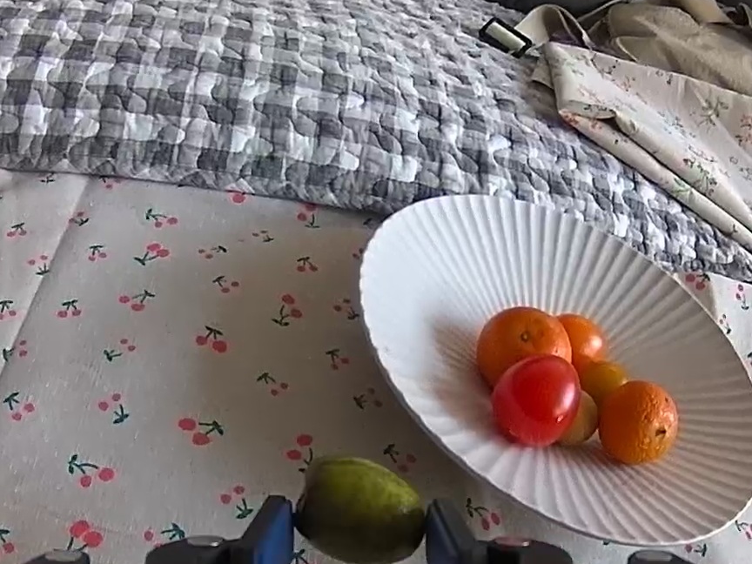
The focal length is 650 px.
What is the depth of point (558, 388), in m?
0.246
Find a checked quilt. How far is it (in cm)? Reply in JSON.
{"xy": [152, 45], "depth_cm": 34.5}
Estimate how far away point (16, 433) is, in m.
0.223
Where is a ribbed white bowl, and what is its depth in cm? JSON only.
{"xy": [457, 263], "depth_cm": 32.4}
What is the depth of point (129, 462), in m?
0.230
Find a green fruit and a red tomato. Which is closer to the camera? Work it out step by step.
Green fruit: at (361, 511), depth ≈ 14.3 cm
Red tomato: at (535, 399), depth ≈ 24.4 cm
Comparison: 14.3 < 24.4
Closer: green fruit
